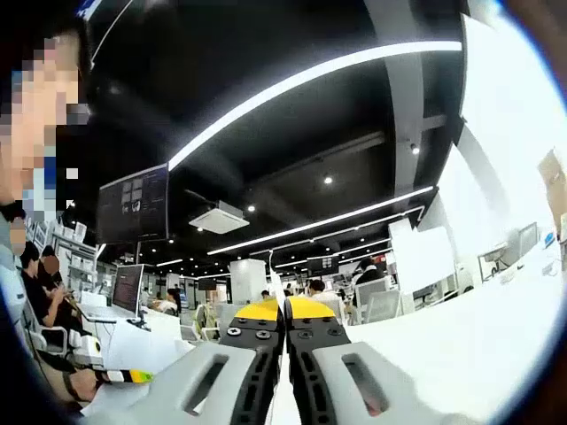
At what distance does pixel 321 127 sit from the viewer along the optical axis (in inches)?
93.24

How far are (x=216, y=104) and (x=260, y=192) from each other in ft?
6.135

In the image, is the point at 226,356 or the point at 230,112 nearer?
the point at 226,356

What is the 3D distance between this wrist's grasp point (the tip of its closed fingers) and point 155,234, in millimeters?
794

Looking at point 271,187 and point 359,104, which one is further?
point 271,187

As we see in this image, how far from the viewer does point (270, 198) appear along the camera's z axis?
369.9 cm

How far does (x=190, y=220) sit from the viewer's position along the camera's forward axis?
339.3 centimetres

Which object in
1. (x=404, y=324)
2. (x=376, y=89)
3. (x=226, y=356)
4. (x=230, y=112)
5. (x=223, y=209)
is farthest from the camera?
(x=223, y=209)

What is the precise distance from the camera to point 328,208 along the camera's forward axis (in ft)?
14.026

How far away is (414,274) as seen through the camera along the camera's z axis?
5.014ft

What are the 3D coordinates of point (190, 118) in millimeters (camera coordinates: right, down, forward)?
(-1235, -1288, 2017)

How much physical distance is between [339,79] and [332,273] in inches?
116.63

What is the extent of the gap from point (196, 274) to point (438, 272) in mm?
5615

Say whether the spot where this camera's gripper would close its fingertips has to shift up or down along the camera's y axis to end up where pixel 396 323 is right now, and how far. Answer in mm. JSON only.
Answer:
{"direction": "down", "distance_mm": 486}

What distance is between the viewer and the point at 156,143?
2.167 m

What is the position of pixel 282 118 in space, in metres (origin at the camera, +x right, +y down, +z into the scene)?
(-0.023, -1.254, 2.188)

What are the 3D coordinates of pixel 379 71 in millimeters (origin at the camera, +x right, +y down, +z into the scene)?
(1151, -1732, 1520)

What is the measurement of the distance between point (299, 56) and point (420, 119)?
184.6 centimetres

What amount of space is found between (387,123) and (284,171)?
1.867 meters

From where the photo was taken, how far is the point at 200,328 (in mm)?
2016

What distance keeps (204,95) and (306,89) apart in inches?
48.88

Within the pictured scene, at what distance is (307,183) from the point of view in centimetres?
340.2

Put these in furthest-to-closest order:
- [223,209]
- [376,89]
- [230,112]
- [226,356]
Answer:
[223,209] > [376,89] > [230,112] > [226,356]

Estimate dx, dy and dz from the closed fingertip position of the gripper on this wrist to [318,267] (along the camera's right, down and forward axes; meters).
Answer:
(0.578, 0.847, 2.938)

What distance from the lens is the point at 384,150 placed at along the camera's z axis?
2752mm

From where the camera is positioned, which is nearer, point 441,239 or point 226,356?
point 226,356

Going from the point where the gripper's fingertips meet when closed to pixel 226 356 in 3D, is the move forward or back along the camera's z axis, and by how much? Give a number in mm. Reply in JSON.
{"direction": "back", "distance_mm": 76}
